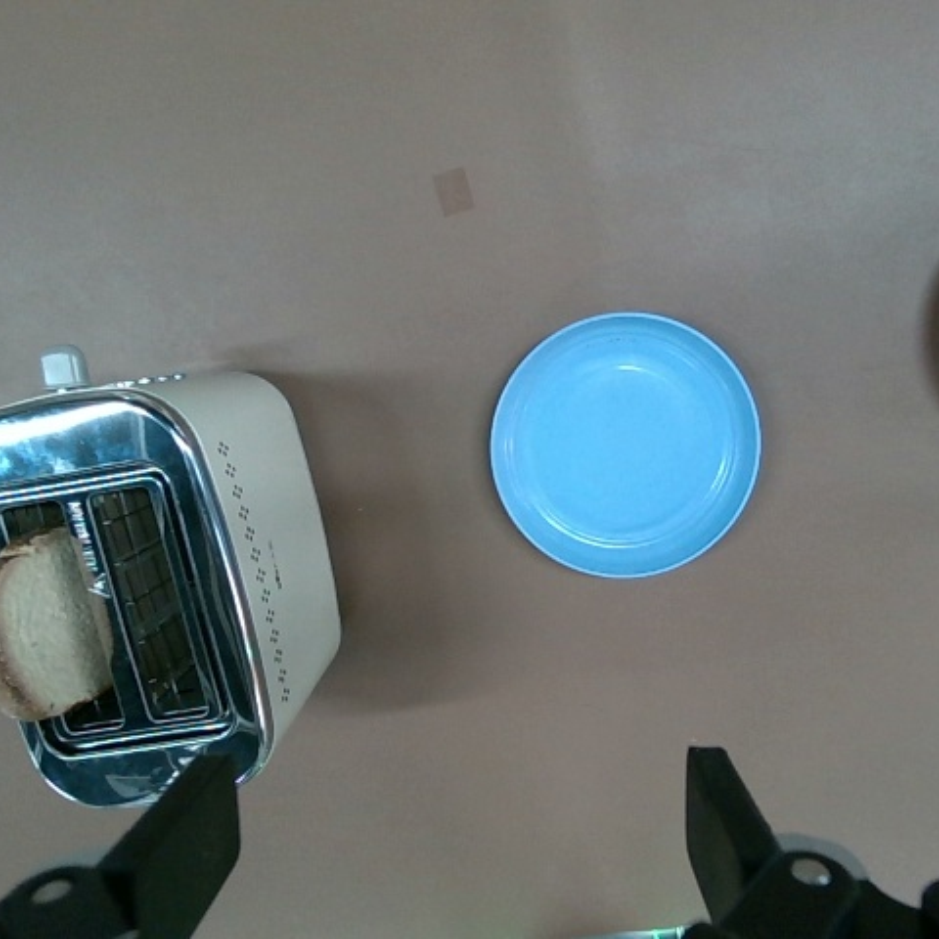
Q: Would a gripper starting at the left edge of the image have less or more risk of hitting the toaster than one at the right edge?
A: more
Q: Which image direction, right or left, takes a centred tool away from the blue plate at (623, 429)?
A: left
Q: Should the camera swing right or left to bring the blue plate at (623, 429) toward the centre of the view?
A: right
